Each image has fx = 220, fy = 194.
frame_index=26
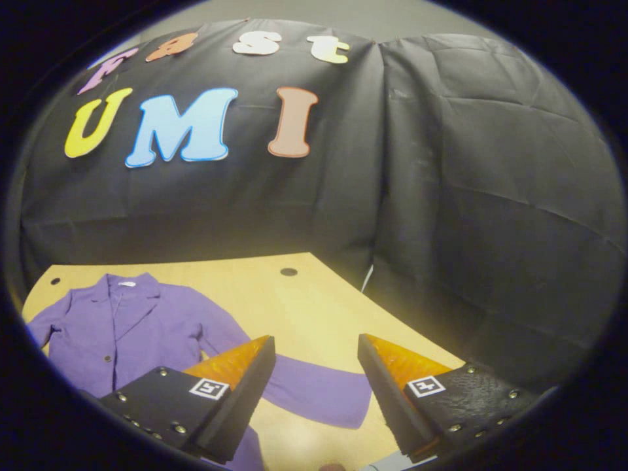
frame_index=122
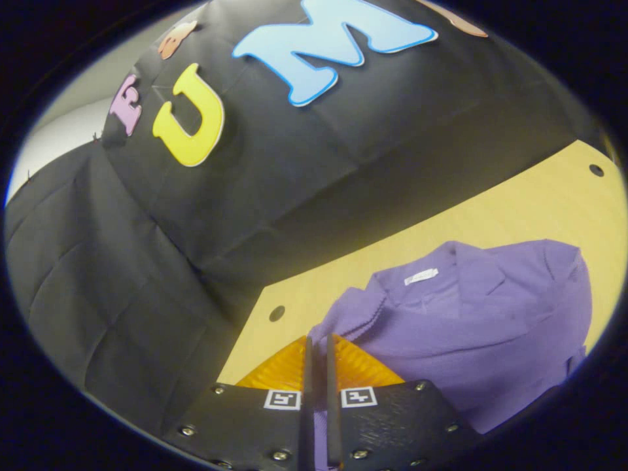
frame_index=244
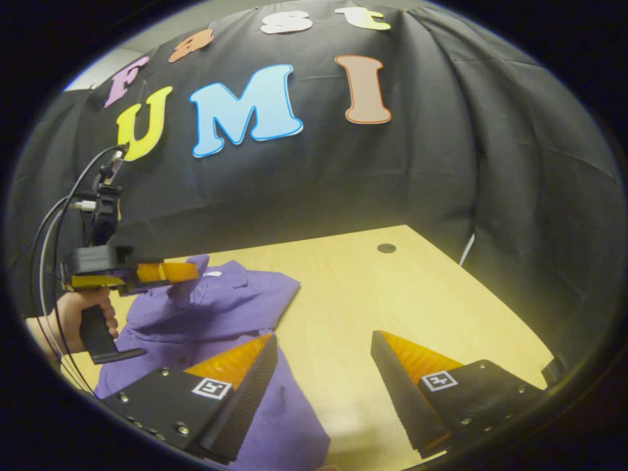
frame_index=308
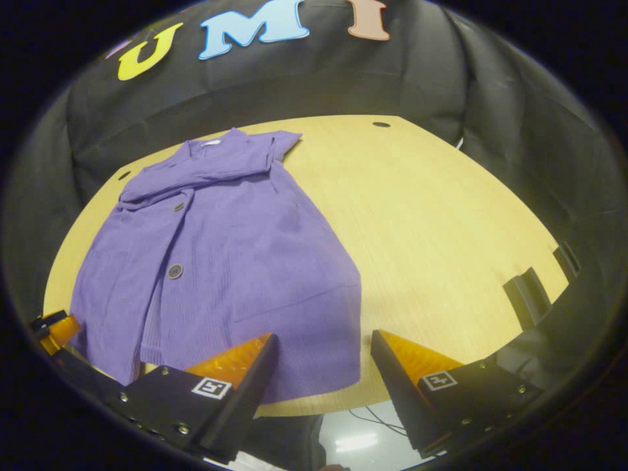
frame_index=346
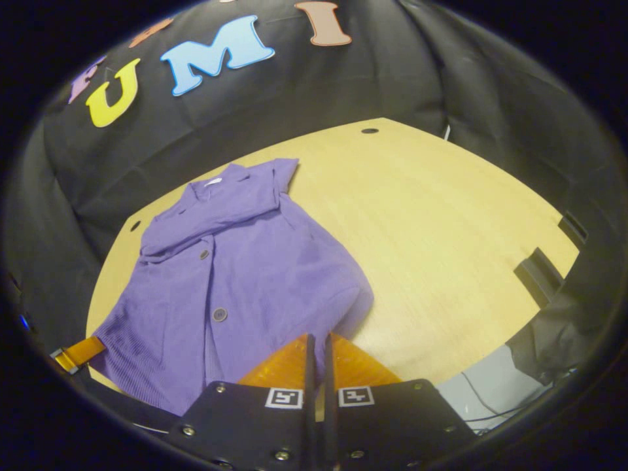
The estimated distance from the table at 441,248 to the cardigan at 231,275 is 27.3 cm.
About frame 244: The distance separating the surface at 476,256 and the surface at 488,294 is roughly 37.7 cm.
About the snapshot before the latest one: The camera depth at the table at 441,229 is 22.8 cm.
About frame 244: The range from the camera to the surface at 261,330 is 30.5 cm.
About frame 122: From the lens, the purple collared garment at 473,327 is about 15.6 cm away.
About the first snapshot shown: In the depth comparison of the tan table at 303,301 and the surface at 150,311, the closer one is the surface at 150,311.
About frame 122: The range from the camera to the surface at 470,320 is 16.8 cm.
